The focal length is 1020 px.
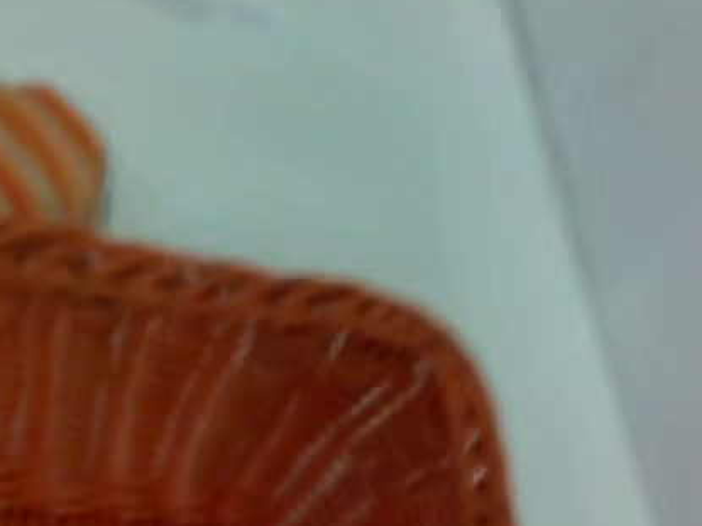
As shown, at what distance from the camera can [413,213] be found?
0.461 m

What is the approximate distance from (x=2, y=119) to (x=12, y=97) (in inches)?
0.50

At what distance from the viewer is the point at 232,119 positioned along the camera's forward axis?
17.86 inches

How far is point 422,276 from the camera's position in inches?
17.33

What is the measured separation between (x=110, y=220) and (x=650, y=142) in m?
0.228

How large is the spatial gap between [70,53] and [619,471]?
288mm

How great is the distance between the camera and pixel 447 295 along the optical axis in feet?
1.443

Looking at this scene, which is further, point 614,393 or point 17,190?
point 614,393

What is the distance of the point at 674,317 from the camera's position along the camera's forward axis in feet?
1.350

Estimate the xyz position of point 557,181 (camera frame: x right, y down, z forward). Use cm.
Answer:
(10.2, -4.0, 51.4)

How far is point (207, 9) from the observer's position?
49.3 cm

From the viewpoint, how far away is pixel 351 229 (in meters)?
0.440

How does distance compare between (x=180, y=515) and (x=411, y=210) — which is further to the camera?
(x=411, y=210)

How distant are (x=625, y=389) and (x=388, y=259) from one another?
0.368ft

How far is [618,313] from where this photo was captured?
1.475 feet

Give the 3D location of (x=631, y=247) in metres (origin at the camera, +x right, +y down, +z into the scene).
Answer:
(0.119, -0.007, 0.446)

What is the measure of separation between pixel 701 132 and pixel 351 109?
0.159 m

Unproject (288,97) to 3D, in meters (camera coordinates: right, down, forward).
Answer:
(-0.029, -0.078, 0.477)

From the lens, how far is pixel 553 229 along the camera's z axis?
1.610ft

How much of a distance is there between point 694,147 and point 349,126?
0.153 m

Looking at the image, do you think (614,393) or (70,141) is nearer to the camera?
(70,141)
